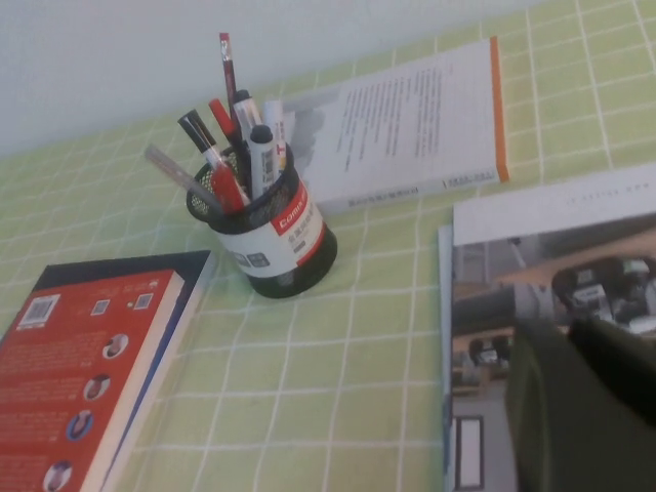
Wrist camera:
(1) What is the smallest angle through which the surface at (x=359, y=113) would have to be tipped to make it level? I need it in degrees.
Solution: 1
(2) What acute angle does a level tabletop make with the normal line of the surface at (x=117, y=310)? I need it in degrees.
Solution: 90
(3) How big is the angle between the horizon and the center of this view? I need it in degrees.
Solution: 40
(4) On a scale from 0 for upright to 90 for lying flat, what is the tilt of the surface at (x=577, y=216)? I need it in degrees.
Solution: 89
